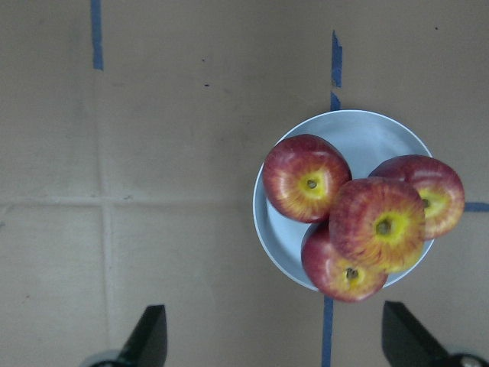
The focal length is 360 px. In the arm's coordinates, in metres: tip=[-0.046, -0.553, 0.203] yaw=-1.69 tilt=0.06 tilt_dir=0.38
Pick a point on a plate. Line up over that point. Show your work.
Plate: pixel (369, 138)
Where the gripper would land: (264, 229)
Offset right in the image ~ 0.105 m
Offset up in the image ~ 0.088 m
Image right, in the arm's axes = (cos(yaw), sin(yaw)) = (cos(-1.69), sin(-1.69)) = (-0.119, -0.993)
Image up, in the arm's axes = (-sin(yaw), cos(yaw)) = (0.993, -0.119)
Move = offset right * image right + offset up * image up = 0.105 * (-0.119, -0.993) + 0.088 * (0.993, -0.119) = (0.075, -0.115) m
Goal = tip + move = (-0.046, -0.553) + (0.075, -0.115) = (0.029, -0.668) m
Length of the move = sqrt(0.075**2 + (-0.115)**2) = 0.137 m
Lined up before the move (within 0.02 m)? 0.137 >= 0.02, so no
